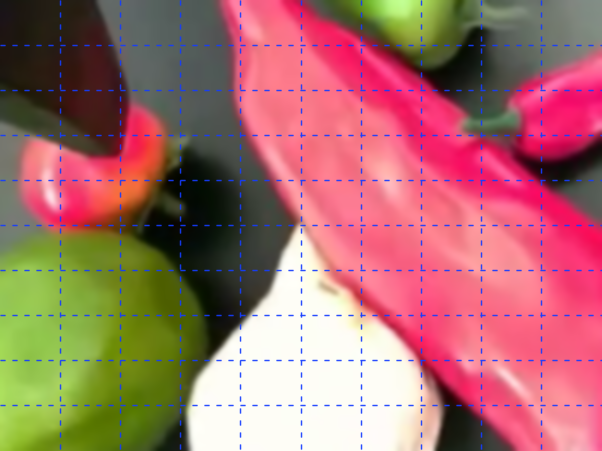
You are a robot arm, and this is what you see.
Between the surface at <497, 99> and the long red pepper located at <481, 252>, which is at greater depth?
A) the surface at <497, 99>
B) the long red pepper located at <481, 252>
A
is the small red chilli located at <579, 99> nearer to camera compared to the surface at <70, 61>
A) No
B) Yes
A
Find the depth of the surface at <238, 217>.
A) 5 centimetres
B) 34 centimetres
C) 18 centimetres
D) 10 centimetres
C
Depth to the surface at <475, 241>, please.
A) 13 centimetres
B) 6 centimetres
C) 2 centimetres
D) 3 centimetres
A
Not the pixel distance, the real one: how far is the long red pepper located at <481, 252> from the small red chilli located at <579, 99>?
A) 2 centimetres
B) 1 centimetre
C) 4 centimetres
C
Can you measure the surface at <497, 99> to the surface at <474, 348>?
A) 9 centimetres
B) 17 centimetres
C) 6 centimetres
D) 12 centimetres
C
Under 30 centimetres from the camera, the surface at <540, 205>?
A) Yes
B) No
A
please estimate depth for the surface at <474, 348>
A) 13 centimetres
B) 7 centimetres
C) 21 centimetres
A
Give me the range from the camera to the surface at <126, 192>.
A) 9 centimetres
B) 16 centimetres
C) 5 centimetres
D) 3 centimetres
B
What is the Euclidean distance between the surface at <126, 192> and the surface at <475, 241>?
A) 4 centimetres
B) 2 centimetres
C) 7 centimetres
C
